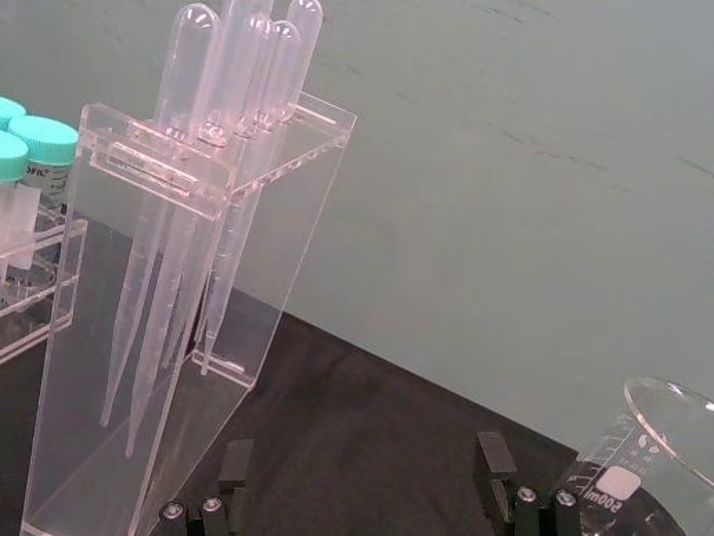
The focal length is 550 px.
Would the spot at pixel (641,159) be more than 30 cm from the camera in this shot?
yes
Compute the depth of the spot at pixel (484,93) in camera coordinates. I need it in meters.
0.687 m
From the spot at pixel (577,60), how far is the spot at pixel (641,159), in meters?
0.145 m
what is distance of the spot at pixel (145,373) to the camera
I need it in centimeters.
17.8 cm
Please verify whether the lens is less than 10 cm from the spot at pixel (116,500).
no
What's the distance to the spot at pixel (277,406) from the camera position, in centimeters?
35.1 cm
